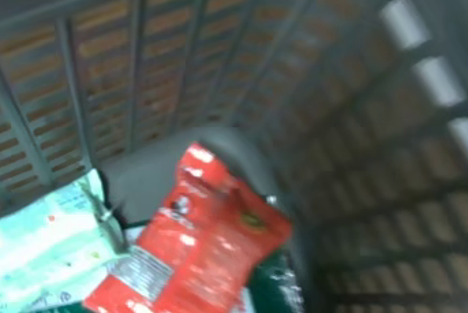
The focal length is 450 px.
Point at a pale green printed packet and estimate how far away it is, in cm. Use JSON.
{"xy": [29, 253], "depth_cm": 33.6}
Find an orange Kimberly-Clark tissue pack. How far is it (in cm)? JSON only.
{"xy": [165, 294], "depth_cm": 34.6}
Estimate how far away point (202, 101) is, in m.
0.354
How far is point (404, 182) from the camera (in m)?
0.272
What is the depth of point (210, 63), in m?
0.297
